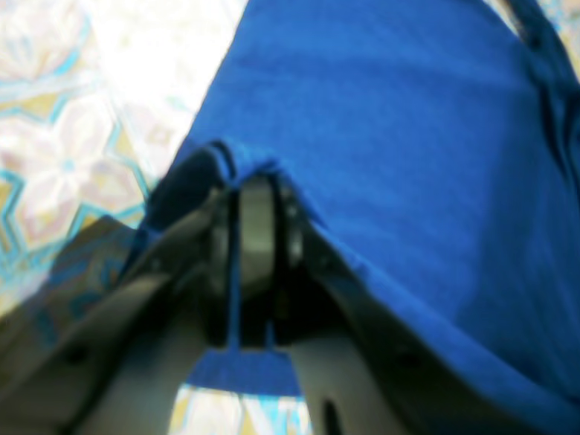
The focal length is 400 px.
* **further back: pixel <466, 164> or pixel <138, 85>:** Pixel <466, 164>
* **Distance (pixel <466, 164>, pixel <576, 294>):** 21.4 cm
* **estimated depth of pixel <410, 157>:** 34.1 cm
